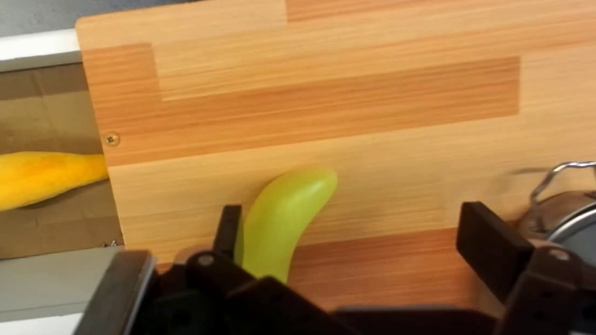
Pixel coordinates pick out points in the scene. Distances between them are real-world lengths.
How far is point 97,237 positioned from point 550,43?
0.34m

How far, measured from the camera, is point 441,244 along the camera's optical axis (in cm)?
22.6

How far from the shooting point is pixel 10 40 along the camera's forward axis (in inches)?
8.16

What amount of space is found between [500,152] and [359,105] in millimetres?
80

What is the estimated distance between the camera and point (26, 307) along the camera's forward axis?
246 mm

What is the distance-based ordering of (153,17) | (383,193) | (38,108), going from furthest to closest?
1. (38,108)
2. (383,193)
3. (153,17)

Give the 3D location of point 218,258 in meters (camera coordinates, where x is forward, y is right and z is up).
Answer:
(0.114, -0.023, -0.026)

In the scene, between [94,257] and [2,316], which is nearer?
[2,316]

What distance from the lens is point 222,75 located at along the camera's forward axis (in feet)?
0.67

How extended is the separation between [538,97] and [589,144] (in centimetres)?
4.0

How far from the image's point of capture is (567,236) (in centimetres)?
19.0

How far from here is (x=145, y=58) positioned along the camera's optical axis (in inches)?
7.91

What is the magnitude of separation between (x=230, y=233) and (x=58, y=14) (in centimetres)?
79.1

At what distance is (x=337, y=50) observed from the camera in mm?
203

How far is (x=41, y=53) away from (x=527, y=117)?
0.26m

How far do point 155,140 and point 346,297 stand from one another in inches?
5.48

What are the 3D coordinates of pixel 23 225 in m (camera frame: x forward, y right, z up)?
(0.320, -0.226, -0.048)

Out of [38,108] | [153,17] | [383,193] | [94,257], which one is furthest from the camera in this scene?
[94,257]

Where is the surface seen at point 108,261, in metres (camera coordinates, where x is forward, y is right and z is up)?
(0.304, -0.147, -0.073)

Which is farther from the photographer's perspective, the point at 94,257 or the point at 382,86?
the point at 94,257

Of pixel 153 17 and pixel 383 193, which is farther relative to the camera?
pixel 383 193

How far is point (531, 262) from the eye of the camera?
11.8 centimetres

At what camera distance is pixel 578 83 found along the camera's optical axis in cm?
21.1
